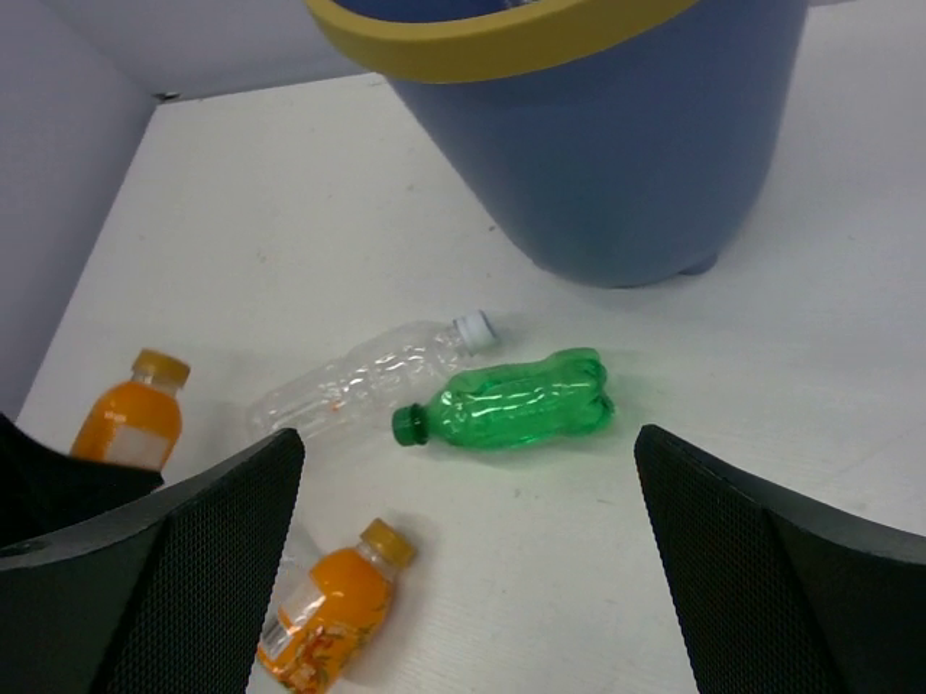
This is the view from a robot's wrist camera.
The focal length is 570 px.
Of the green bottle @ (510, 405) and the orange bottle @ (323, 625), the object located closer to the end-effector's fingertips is the green bottle.
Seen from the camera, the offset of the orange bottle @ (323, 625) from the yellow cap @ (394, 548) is 1.7 inches to the left, 1.6 inches down and 1.3 inches back.
